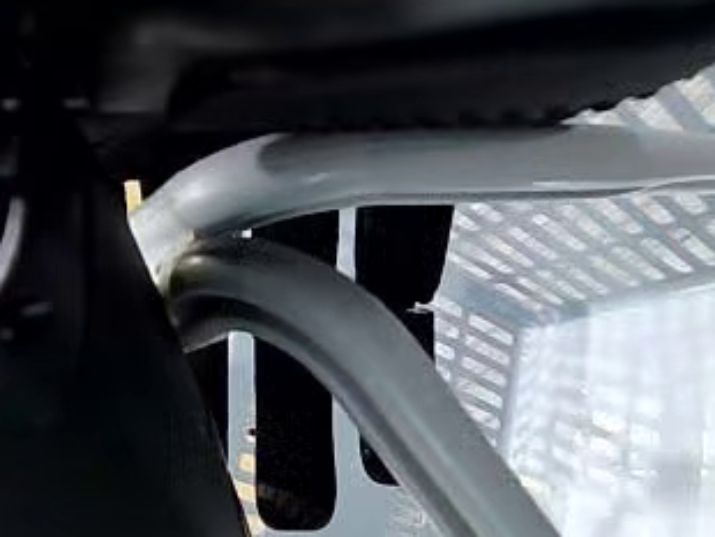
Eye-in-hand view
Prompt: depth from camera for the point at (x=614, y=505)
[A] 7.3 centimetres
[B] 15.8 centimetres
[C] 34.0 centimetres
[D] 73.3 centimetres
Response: C

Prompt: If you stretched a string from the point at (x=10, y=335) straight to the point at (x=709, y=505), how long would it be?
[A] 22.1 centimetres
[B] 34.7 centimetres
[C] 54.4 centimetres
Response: B

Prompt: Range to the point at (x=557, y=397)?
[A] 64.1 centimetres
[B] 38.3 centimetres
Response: B

